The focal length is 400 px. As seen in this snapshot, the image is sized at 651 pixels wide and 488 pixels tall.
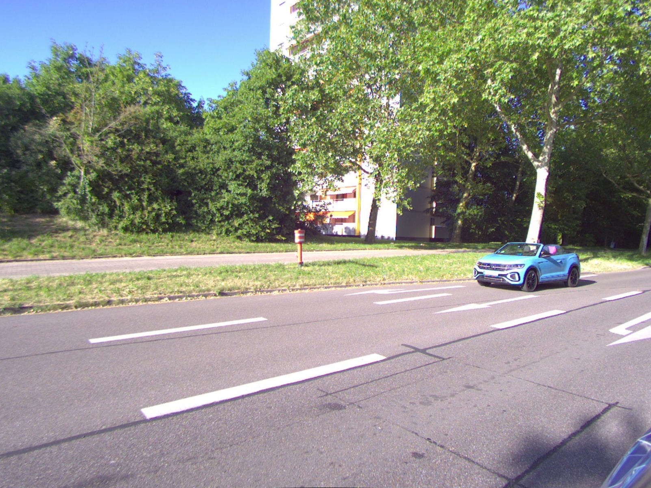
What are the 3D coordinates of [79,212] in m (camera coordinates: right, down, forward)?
(-10.43, -1.28, 17.16)

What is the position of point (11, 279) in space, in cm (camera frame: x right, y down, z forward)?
(-743, 79, 956)

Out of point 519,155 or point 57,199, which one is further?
point 519,155

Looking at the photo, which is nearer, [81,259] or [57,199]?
[81,259]

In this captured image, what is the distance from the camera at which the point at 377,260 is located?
16.3m

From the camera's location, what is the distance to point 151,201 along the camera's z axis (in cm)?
1885

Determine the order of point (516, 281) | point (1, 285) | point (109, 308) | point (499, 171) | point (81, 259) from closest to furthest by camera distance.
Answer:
point (109, 308) → point (1, 285) → point (516, 281) → point (81, 259) → point (499, 171)

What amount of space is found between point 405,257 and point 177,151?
1235 cm

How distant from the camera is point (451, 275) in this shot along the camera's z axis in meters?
14.9

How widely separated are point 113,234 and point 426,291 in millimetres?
13270

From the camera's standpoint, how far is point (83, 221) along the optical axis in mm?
17112

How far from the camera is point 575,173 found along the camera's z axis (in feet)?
135

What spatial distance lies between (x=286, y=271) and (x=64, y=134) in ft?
43.5

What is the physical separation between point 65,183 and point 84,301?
11.4 meters

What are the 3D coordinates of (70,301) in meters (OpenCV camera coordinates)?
(-5.21, 1.13, 8.28)

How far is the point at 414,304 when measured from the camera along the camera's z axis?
9.31m

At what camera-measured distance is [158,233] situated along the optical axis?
18.1m

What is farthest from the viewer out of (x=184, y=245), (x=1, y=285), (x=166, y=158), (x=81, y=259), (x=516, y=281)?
(x=166, y=158)

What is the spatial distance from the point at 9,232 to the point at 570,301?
18.8m

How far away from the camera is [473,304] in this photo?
31.2 ft

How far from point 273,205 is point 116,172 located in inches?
296

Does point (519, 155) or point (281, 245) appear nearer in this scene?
point (281, 245)

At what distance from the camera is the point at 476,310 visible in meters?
8.70
